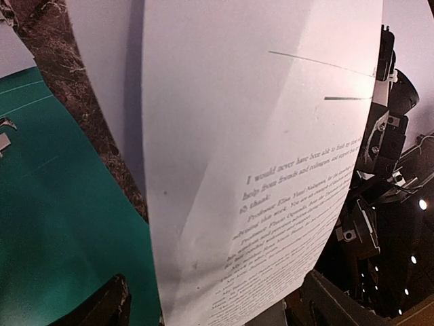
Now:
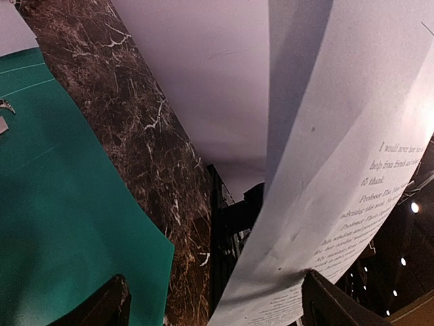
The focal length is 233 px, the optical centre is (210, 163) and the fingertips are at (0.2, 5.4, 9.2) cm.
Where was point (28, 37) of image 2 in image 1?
[26, 57]
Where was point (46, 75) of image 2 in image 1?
[44, 91]
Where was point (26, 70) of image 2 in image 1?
[25, 88]
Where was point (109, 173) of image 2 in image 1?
[106, 181]
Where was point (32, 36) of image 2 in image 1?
[30, 55]
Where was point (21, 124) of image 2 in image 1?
[22, 139]
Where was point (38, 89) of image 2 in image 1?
[37, 106]
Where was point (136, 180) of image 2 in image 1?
[133, 187]
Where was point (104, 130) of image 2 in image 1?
[101, 140]
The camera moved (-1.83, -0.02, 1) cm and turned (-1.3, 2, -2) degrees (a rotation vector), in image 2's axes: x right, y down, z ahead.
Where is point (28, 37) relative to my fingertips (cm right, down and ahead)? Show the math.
Match in image 1: (26, 57)
Lens distortion: too large to triangulate
Estimated depth ≈ 14.3 cm
Right of the camera ≈ -16.6 cm
Down from the camera ≈ -11.5 cm
Offset = (right, down, depth) − fingertips = (-16.6, -11.5, 14.3) − (0.2, 5.4, 9.2) = (-16.8, -16.9, 5.1) cm
Between the fingers? no
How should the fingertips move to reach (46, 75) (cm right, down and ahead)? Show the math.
Match in image 1: (44, 91)
Lens distortion: too large to triangulate
Estimated depth ≈ 17.0 cm
Right of the camera ≈ -15.5 cm
Down from the camera ≈ -8.3 cm
Offset = (right, down, depth) − fingertips = (-15.5, -8.3, 17.0) − (0.2, 5.4, 9.2) = (-15.7, -13.7, 7.8) cm
Between the fingers? no
